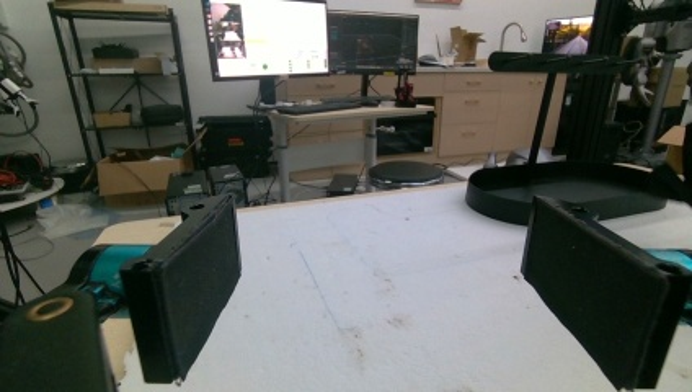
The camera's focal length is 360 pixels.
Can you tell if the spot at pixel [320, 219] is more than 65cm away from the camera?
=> No
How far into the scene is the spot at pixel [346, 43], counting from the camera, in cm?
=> 194.2cm
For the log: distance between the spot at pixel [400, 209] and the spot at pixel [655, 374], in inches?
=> 16.3in
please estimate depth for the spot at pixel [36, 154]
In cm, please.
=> 255.0cm
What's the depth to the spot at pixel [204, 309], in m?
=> 0.077m
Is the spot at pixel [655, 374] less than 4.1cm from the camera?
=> No
